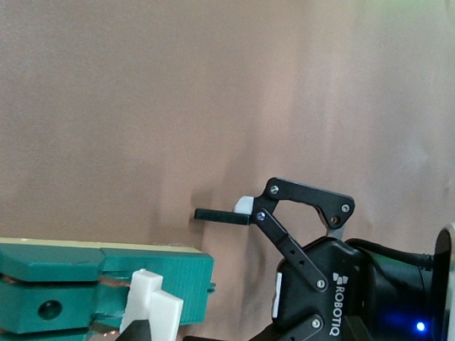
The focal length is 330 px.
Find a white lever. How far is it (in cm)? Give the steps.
Pixel: (154, 308)
Edges: (126, 302), (181, 315)
Apparent span = √((181 - 126)² + (315 - 302)²) = 57 px
Real span ≈ 2.7 cm
Depth = focal length · real span / apparent span = 330 · 2.7 / 57 = 15.6 cm
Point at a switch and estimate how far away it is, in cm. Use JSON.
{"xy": [91, 295], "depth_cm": 14.8}
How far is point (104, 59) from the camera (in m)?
0.185
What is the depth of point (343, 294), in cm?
20.8
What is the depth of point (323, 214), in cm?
21.4
